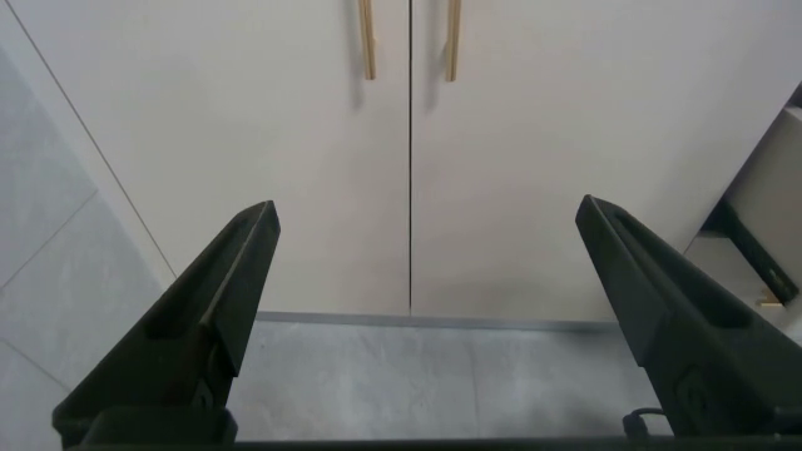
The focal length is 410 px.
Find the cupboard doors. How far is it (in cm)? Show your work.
Location: (526, 150)
Opposite edges: (412, 160), (744, 160)
Apparent size = 744 - 412 = 332 px
Physical size ≈ 40.0 cm
Depth = focal length · physical size / apparent size = 410 · 40.0 / 332 = 49.4 cm
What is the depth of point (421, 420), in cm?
68.9
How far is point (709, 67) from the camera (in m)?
0.41
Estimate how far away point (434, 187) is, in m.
0.53
